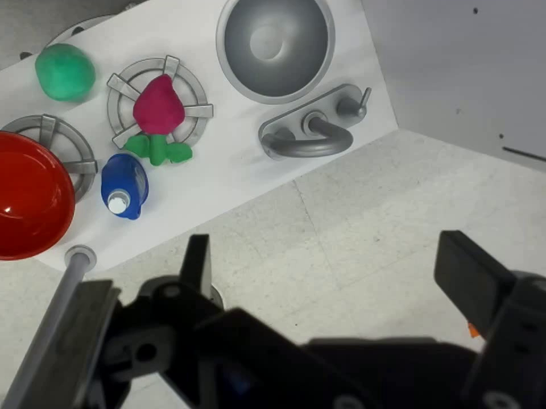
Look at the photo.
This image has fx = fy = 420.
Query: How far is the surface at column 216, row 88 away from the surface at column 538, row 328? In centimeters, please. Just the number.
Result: 51.8
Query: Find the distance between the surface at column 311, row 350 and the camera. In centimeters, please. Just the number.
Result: 9.7
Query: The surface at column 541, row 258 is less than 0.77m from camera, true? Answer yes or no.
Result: No.
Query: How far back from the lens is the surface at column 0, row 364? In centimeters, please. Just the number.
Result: 111.3
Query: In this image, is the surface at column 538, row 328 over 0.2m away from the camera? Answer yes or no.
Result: No.
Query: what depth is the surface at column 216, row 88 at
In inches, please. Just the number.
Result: 22.1
